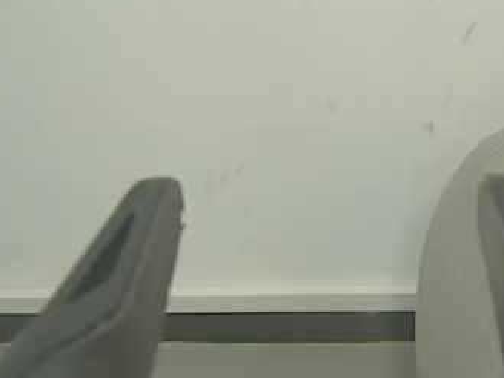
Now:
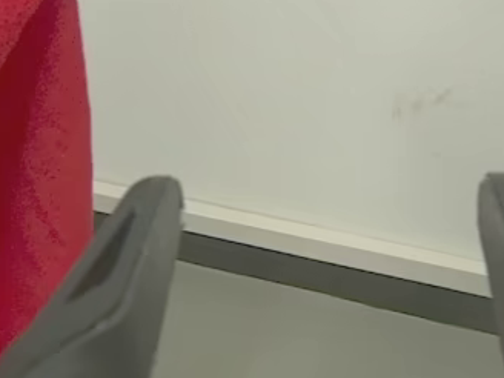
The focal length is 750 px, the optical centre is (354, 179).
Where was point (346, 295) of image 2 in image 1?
[200, 335]
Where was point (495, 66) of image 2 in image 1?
[271, 140]
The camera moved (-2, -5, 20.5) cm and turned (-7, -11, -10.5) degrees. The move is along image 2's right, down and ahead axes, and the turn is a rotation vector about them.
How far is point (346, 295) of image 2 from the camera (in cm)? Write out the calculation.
Same point in image 1: (200, 335)
Lens distortion: small
Without the rotation = (200, 335) rotated by (7, 11, 10.5) degrees = (330, 223)
Shift in y = 223 - 295 = -72 px
Pixels from centre = 223 - 179 = 44 px
Depth = (focal length × move down - pixels from centre × move ahead) / shift = (750 × (-5) - 44 × 20.5) / (-72) = (-3750 - 902) / (-72) = -4652 / (-72) = 64.6 cm
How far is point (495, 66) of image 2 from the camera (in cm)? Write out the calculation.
Same point in image 1: (271, 140)
Lens distortion: small
Without the rotation = (271, 140) rotated by (7, 11, 10.5) degrees = (432, 46)
Shift in x = 432 - 495 = -63 px
Pixels from centre = 432 - 354 = 78 px
Depth = (focal length × move right - pixels from centre × move ahead) / shift = (750 × (-2) - 78 × 20.5) / (-63) = (-1500 - 1599) / (-63) = -3099 / (-63) = 49.2 cm
